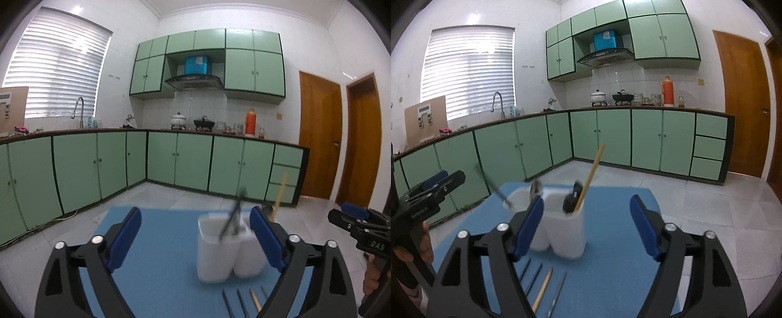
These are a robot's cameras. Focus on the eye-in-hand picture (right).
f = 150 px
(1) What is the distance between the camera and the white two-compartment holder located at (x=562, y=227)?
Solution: 22.2 cm
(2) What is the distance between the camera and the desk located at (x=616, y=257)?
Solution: 24.8 cm
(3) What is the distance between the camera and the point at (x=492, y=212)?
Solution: 38.9 cm
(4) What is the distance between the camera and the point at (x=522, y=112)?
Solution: 198.6 cm
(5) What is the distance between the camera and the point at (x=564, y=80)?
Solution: 247.8 cm
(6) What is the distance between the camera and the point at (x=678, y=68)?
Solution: 144.2 cm
